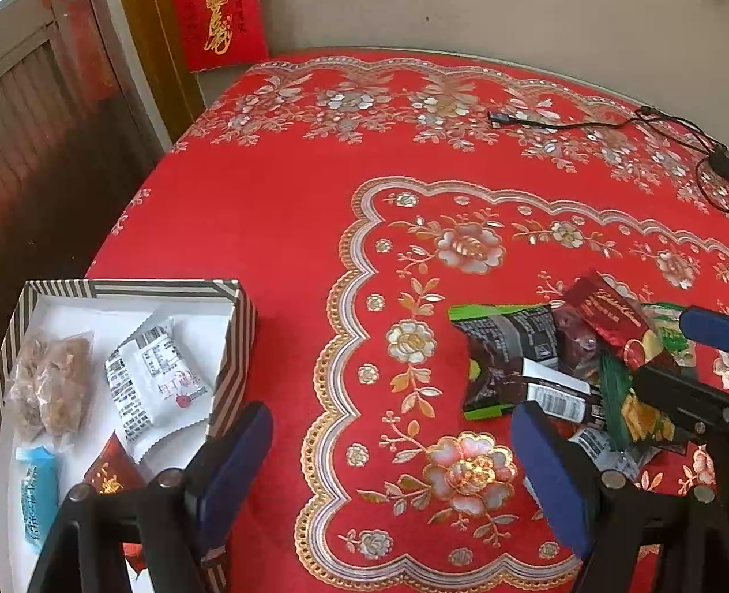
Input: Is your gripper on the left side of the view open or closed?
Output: The gripper on the left is open.
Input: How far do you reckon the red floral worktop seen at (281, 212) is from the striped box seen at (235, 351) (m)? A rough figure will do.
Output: 0.12 m or so.
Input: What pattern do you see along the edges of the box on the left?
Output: dark and light stripes
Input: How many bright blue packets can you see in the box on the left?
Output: one
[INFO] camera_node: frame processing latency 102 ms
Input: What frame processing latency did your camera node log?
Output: 102 ms
